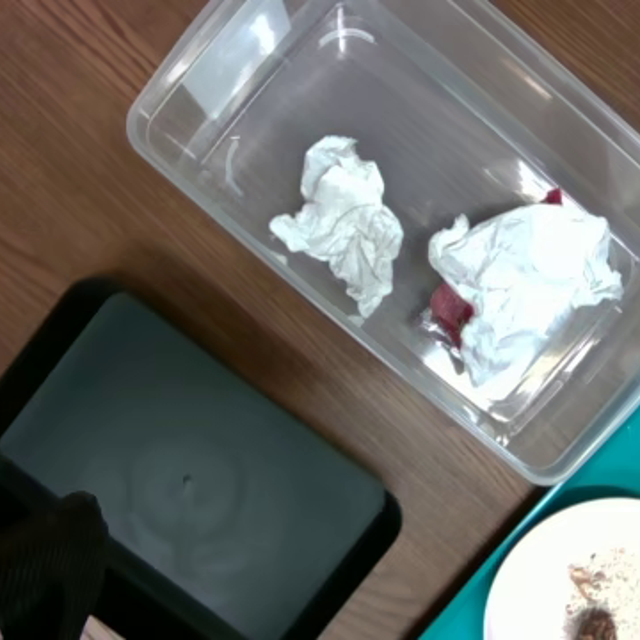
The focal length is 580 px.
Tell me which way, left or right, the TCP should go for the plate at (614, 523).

Right.

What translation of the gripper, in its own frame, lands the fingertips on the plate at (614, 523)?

Right: 16.6 cm, then down: 24.3 cm, then forward: 24.0 cm.

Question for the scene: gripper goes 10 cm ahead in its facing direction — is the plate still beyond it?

Yep.

